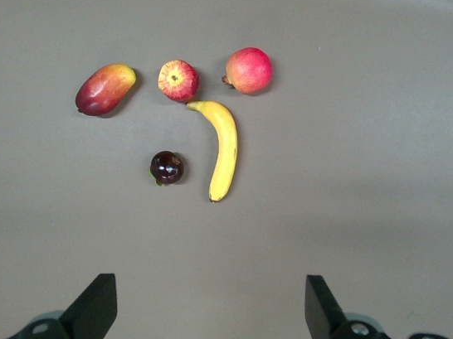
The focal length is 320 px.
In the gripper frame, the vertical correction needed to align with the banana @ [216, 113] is 13 cm up.
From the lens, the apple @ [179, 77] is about 54 cm away.
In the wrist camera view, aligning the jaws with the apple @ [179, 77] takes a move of 8 cm left and 18 cm up.
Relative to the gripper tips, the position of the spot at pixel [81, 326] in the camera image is lower.
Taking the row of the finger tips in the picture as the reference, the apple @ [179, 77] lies above it.
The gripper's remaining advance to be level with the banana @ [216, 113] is 42 cm.
